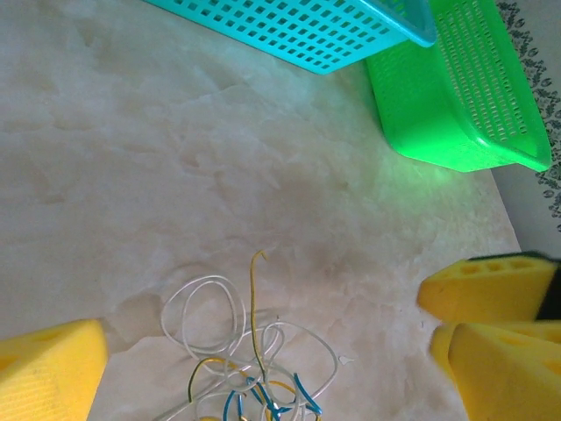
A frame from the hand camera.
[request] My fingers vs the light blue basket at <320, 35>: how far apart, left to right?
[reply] right: 35 mm
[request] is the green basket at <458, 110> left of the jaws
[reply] nope
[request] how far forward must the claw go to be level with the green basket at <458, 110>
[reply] 240 mm
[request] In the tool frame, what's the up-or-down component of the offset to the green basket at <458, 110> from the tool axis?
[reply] up: 22 mm
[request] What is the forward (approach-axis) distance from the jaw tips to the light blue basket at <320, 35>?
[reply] 253 mm
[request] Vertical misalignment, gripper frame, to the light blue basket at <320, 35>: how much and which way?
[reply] up: 80 mm
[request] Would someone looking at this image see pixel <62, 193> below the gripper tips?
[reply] nope
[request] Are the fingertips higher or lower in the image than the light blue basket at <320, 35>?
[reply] lower
